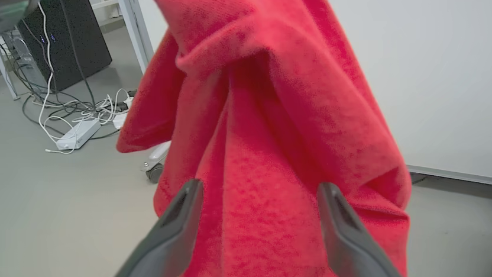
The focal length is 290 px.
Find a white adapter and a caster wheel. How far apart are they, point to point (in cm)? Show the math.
White adapter: at (84, 128), depth ≈ 120.0 cm
Caster wheel: at (149, 173), depth ≈ 87.3 cm
Gap across the image ≈ 44.8 cm
Depth gap = 120.0 - 87.3 = 32.7 cm
Distance = sqrt(gap across the image^2 + depth gap^2) = sqrt(44.8^2 + 32.7^2) = 55.5 cm
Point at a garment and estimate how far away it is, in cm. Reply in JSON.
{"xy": [255, 94], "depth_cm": 12.1}
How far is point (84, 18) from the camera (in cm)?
171.8
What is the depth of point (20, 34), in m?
1.314
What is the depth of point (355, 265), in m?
0.072
